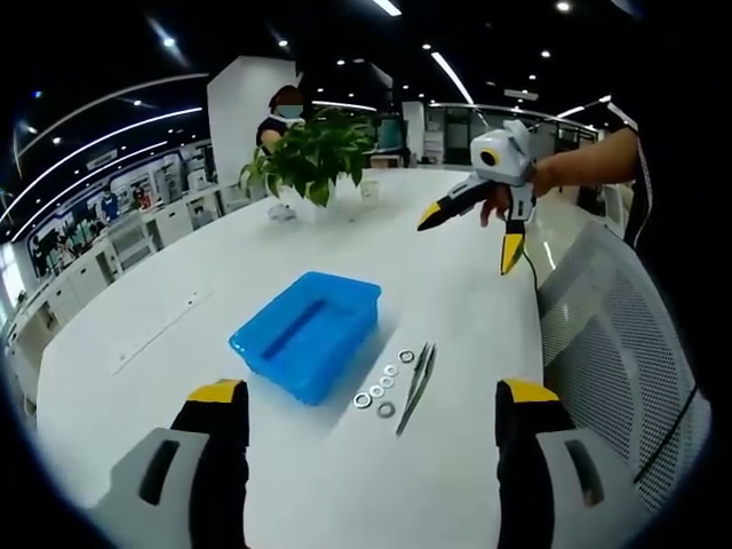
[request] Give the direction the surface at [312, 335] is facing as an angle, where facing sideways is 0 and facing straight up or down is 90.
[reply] 89°
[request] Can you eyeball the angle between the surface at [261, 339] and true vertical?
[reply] 7°
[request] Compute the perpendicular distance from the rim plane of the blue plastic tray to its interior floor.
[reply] 0.049 m
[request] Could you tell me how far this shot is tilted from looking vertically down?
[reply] 58°
